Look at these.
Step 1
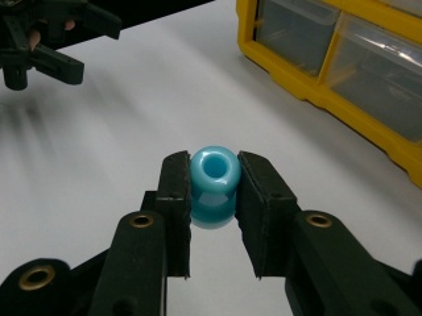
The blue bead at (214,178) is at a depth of 95 millimetres.
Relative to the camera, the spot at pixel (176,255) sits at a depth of 77 millimetres.
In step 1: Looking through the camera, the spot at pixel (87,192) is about 267 millimetres away.
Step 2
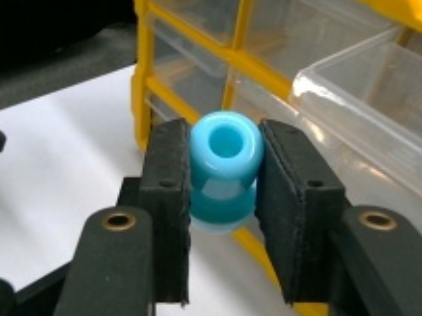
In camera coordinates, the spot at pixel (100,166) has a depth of 528 millimetres.
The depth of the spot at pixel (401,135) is 164 millimetres.
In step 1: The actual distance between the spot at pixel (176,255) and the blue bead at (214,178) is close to 29 millimetres.
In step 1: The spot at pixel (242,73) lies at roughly 387 millimetres from the camera.
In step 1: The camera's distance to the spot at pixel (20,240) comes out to 235 millimetres.
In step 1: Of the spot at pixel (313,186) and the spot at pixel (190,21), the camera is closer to the spot at pixel (313,186).
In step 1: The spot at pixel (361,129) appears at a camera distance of 300 millimetres.
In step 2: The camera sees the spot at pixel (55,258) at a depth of 430 millimetres.
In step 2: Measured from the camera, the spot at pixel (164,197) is 74 millimetres away.
